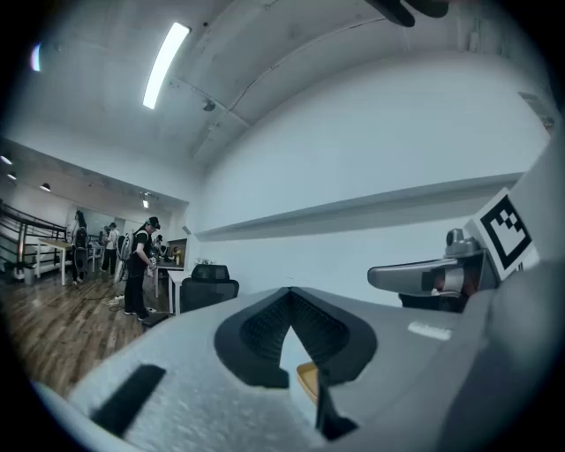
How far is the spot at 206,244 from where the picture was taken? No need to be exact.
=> 222 cm
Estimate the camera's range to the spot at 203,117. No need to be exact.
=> 167 cm
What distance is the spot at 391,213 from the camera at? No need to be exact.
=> 69 cm
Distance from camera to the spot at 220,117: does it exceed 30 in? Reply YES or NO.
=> YES
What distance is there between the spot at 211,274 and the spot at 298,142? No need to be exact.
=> 147 cm
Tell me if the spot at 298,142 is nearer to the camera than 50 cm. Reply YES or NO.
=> NO
